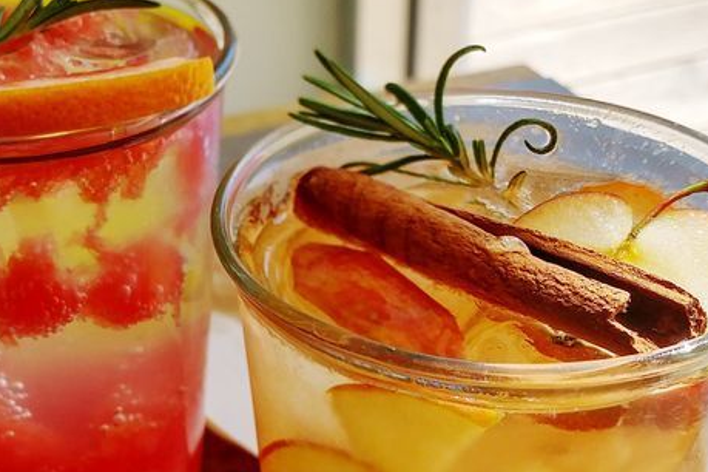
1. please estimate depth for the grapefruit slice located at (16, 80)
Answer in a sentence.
Its depth is about 352 millimetres.
